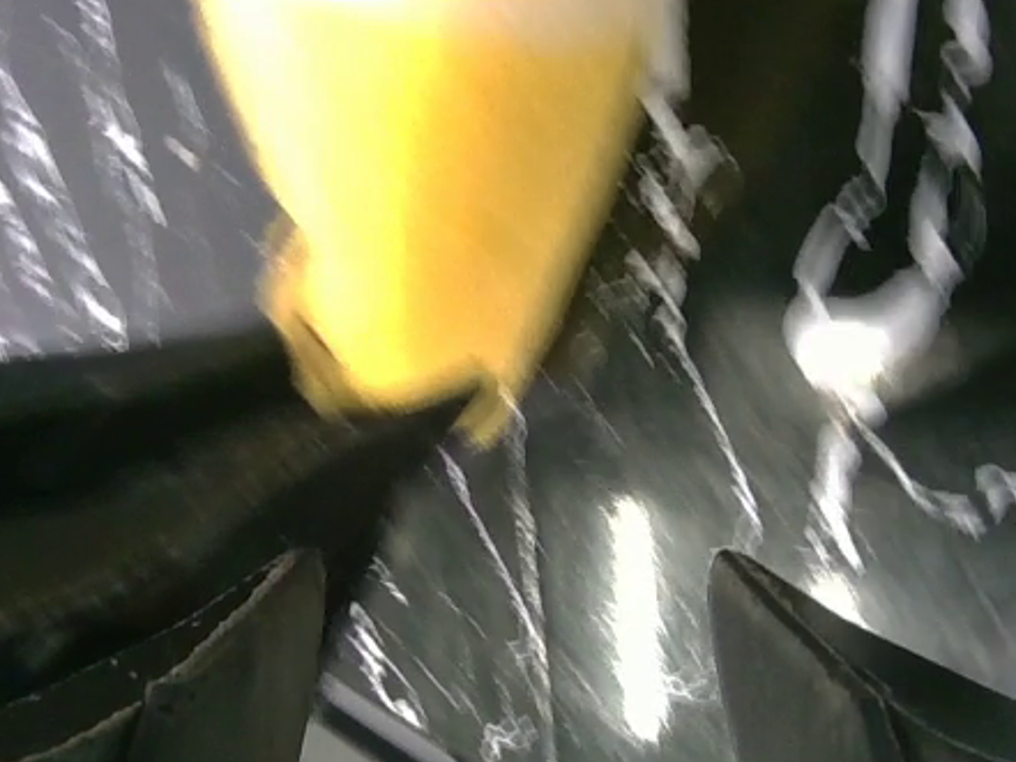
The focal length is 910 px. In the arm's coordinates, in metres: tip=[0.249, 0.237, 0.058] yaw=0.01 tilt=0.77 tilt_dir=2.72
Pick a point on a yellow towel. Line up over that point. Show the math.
Yellow towel: pixel (431, 54)
Spot straight below the gripper: (677, 452)
Error right in the picture ~ 0.001 m
Error up in the picture ~ 0.081 m
Picture right, in the arm's axes = (cos(yaw), sin(yaw)) = (cos(0.01), sin(0.01)) = (1.000, 0.010)
Picture up, in the arm's axes = (-sin(yaw), cos(yaw)) = (-0.010, 1.000)
Move = error right * picture right + error up * picture up = 0.001 * (1.000, 0.010) + 0.081 * (-0.010, 1.000) = (0.000, 0.081) m
New position = tip + move = (0.249, 0.237) + (0.000, 0.081) = (0.249, 0.318) m
Distance to move = sqrt(0.000**2 + 0.081**2) = 0.081 m
Lined up before moving (within 0.02 m)? 0.081 >= 0.02, so no
